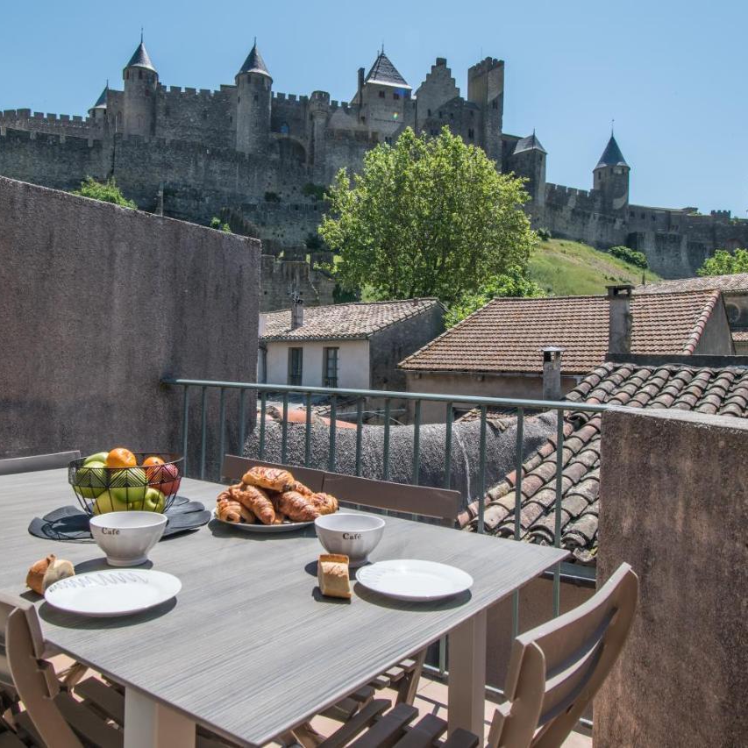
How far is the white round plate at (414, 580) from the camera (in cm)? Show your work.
Opposite edges: (356, 580), (473, 580)
Physical span ≈ 25.3 cm
Apparent span = 473 - 356 = 117 px
Focal length ≈ 680 px
Depth = focal length · physical span / apparent span = 680 · 25.3 / 117 = 147.0 cm
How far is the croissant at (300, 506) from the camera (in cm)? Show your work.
Opposite edges: (277, 508), (317, 508)
Physical span ≈ 11.0 cm
Apparent span = 317 - 277 = 40 px
Depth = focal length · physical span / apparent span = 680 · 11.0 / 40 = 187.0 cm
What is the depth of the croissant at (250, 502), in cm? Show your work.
Opposite edges: (232, 485), (276, 522)
Physical span ≈ 15.8 cm
Apparent span = √((276 - 232)² + (522 - 485)²) = 57 px
Depth = focal length · physical span / apparent span = 680 · 15.8 / 57 = 188.5 cm
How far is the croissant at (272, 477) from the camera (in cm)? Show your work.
Opposite edges: (243, 474), (296, 483)
Physical span ≈ 15.3 cm
Apparent span = √((296 - 243)² + (483 - 474)²) = 54 px
Depth = focal length · physical span / apparent span = 680 · 15.3 / 54 = 192.7 cm
